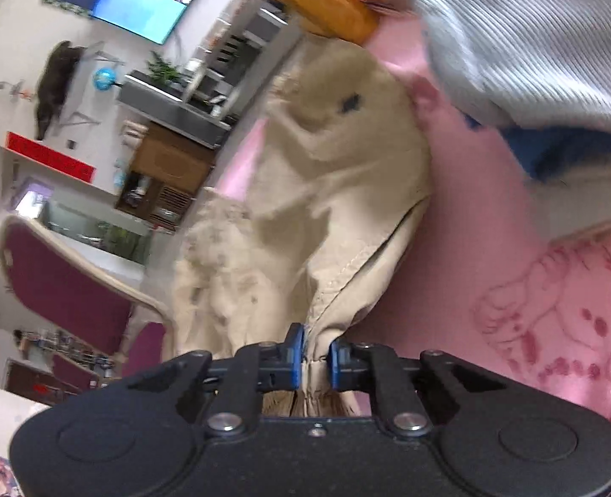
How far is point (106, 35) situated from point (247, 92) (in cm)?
129.8

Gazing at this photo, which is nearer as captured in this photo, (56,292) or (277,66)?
(56,292)

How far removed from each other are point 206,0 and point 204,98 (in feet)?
2.626

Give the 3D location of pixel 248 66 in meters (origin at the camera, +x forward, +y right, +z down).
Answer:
(2.032, -0.432, -1.349)

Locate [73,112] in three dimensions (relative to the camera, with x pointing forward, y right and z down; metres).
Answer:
(1.918, -1.965, -1.156)

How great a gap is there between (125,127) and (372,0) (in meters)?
2.553

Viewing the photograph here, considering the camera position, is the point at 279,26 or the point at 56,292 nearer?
the point at 56,292

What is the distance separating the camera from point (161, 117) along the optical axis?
6.878 feet

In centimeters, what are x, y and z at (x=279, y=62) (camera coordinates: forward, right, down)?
(201.9, -20.4, -136.7)

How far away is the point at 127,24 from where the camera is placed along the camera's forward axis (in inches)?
62.32

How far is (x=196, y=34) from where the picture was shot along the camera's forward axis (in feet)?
5.991

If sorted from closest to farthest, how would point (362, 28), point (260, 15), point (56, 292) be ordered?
point (362, 28) < point (56, 292) < point (260, 15)

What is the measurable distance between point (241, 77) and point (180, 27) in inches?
25.74

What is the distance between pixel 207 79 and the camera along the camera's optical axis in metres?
2.046

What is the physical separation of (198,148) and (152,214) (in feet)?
2.438

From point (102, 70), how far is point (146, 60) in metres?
0.390

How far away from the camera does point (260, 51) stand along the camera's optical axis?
76.05 inches

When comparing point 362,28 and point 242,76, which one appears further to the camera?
point 242,76

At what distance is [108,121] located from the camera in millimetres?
2135

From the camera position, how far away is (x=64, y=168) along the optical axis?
2.321 metres

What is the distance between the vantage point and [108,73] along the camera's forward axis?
181.1cm

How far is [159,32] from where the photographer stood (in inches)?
67.65

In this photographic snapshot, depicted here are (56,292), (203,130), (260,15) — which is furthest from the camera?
(203,130)
